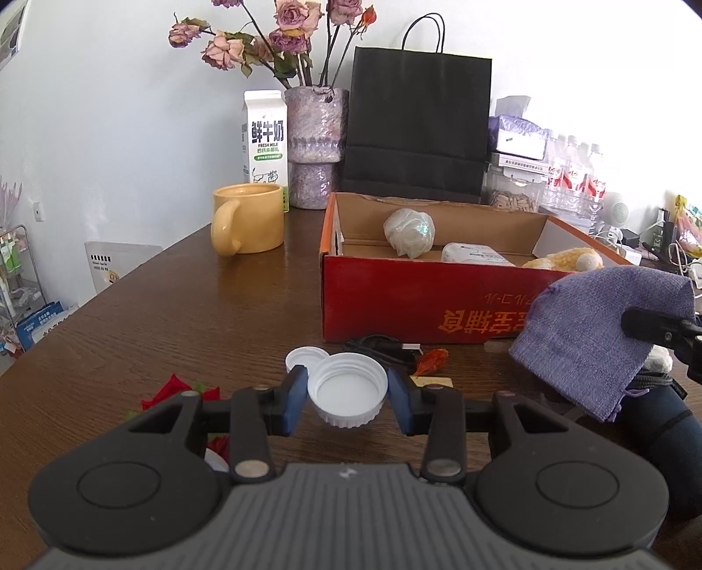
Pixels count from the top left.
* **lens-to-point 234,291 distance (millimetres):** 313
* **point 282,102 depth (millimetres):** 506
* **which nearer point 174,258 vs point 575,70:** point 174,258
